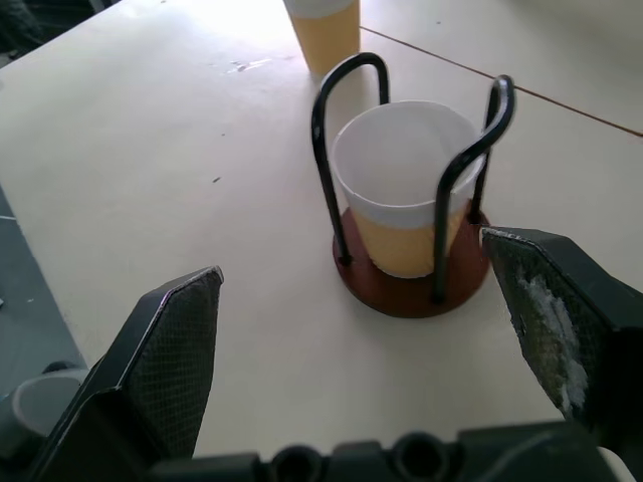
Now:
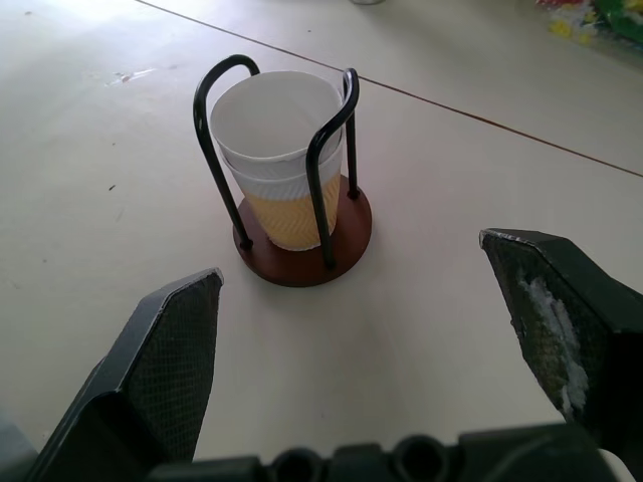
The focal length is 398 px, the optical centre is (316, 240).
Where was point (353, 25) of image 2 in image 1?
[490, 17]
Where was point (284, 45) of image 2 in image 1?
[407, 37]
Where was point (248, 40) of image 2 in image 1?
[370, 32]
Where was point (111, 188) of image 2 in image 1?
[215, 180]
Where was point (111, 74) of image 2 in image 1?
[228, 63]
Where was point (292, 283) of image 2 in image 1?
[391, 312]
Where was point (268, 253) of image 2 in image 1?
[368, 274]
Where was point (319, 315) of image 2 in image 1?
[418, 354]
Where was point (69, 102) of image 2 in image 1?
[188, 90]
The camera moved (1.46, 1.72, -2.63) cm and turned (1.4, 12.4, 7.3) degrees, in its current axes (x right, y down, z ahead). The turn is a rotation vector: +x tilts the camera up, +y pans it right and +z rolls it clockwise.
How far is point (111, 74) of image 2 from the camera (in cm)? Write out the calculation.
Match in image 1: (228, 63)
Lens distortion: small
Without the rotation = (228, 63) rotated by (-1.4, -12.4, -7.3) degrees = (110, 80)
Disparity in y = 80 - 74 = 6 px, too small to triangulate
Estimated depth ≈ 43.5 cm
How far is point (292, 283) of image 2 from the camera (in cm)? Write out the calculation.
Match in image 1: (391, 312)
Lens distortion: small
Without the rotation = (391, 312) rotated by (-1.4, -12.4, -7.3) degrees = (313, 316)
Disparity in y = 316 - 283 = 33 px
Pixels from centre = 316 - 240 = 76 px
Depth = (focal length · move down - pixels from centre · move ahead) / disparity = (398 · 1.72 - 76 · (-2.63)) / 33 = (684.56 - (-199.88)) / 33 = 884.44 / 33 = 26.8 cm
